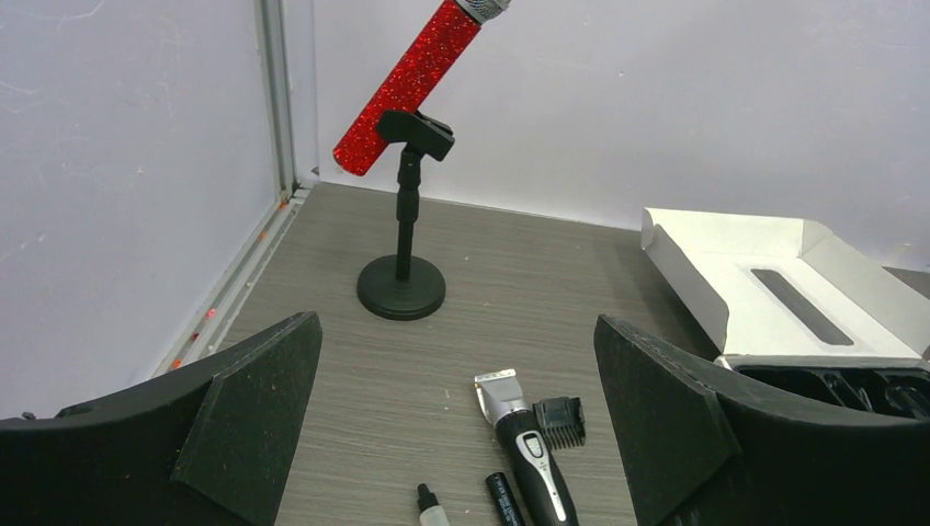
From the end effector fingertips to the small bottle at x=428, y=498 it is 29.7 cm.
